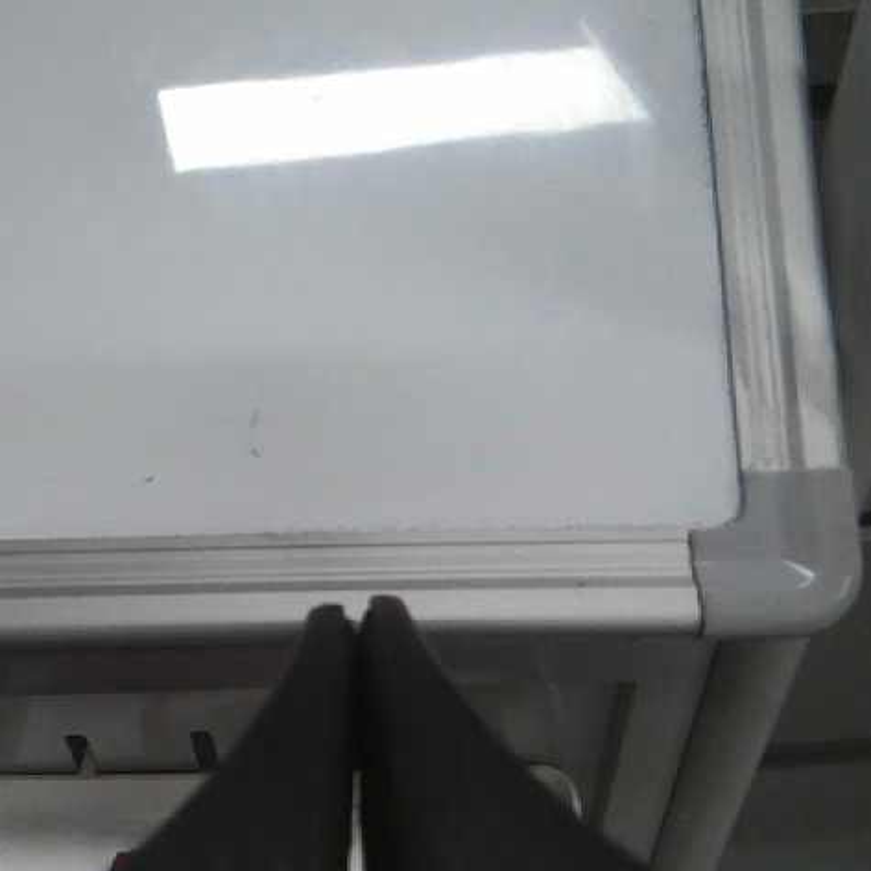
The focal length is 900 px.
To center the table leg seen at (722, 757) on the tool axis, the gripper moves 0.111m to the right and 0.120m down.
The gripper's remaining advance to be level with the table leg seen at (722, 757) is 0.122m.
